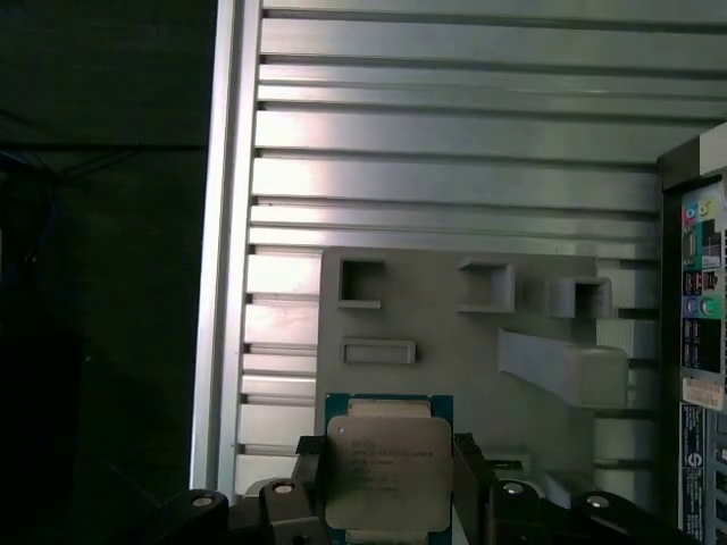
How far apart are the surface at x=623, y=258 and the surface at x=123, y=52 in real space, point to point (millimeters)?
1413 mm
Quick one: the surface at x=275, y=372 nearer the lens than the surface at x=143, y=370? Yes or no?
yes
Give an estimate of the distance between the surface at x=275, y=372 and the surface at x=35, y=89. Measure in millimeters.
1388 mm
